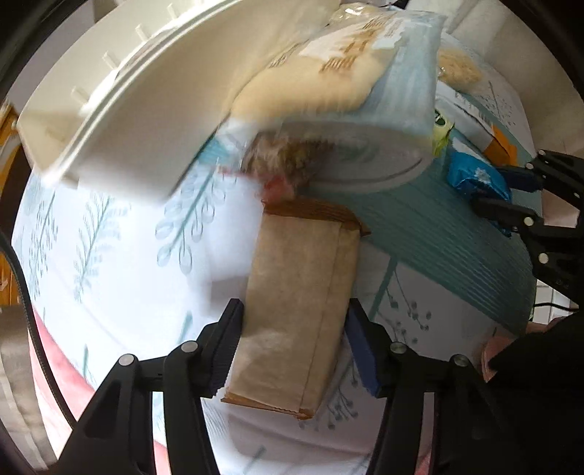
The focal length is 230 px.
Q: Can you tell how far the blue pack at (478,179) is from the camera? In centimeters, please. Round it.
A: about 11 cm
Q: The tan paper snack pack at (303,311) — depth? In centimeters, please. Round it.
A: about 11 cm
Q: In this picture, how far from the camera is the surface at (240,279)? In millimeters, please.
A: about 125 mm
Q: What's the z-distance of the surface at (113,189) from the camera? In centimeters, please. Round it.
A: about 8 cm
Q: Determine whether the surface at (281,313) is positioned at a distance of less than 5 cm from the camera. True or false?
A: false
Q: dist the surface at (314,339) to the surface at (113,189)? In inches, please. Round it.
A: about 5 in
